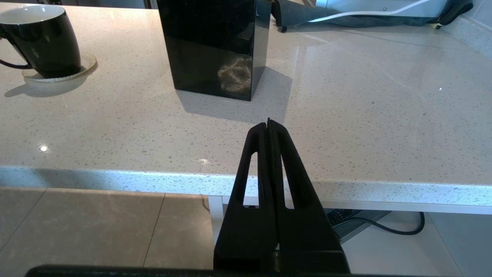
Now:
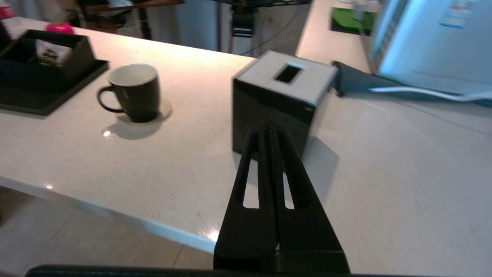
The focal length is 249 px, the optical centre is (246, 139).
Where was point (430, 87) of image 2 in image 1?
[364, 14]
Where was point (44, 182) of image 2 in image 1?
out of view
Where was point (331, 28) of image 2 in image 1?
out of view
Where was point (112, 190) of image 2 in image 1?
[28, 149]
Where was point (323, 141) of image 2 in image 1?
[272, 68]
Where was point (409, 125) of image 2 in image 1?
[353, 46]
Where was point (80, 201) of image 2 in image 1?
out of view
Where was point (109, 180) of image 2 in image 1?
[22, 139]
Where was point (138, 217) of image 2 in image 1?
[68, 169]
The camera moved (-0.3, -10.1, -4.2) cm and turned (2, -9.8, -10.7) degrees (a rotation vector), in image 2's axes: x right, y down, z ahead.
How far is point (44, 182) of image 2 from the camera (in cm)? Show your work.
Match in image 1: out of view, so can't triangulate
Estimated depth ≈ 39.1 cm
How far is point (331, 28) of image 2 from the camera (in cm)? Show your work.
Match in image 1: out of view, so can't triangulate
Estimated depth ≈ 99.8 cm
